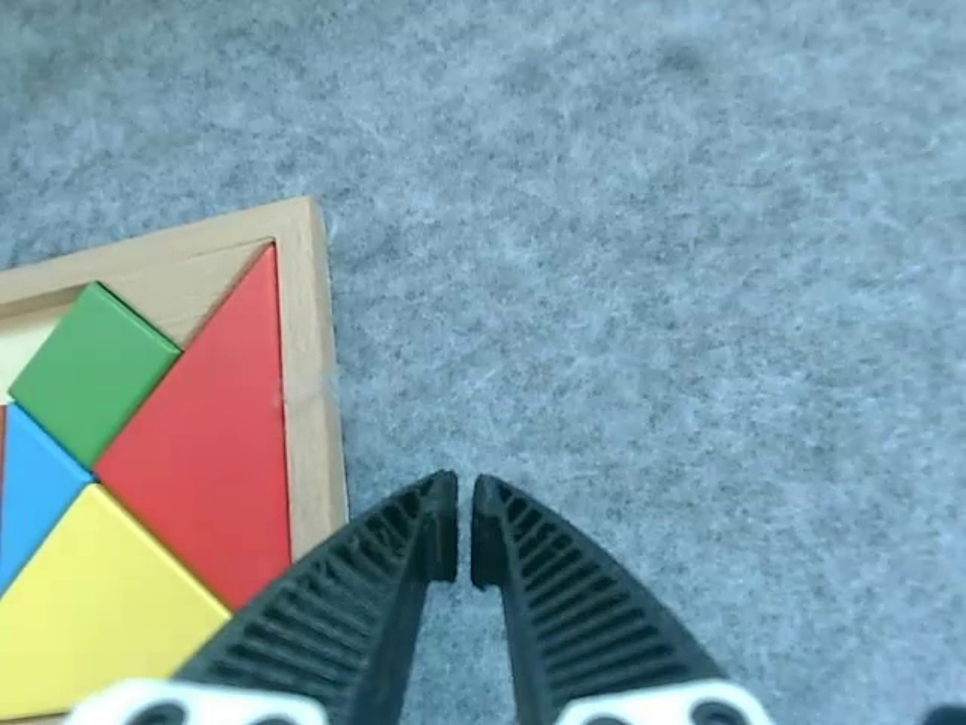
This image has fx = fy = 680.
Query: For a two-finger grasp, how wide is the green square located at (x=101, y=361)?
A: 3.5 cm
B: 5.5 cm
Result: A
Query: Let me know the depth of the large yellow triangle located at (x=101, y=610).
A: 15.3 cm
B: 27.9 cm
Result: A
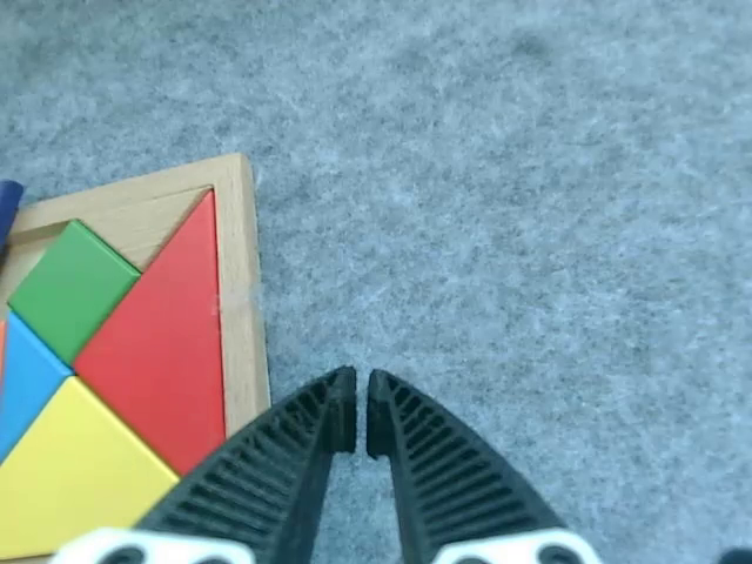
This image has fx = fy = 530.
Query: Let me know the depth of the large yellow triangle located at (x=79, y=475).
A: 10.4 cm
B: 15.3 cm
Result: B
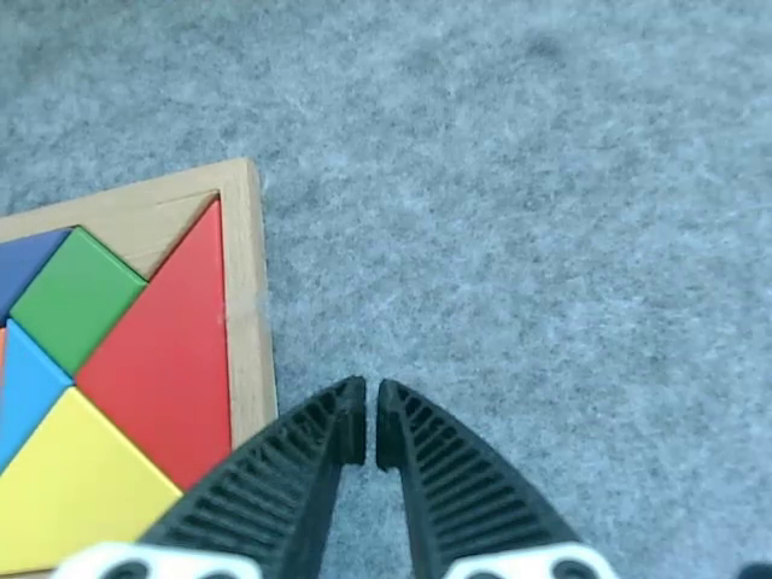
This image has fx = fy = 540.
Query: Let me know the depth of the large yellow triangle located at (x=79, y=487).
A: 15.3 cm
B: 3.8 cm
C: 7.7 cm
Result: A
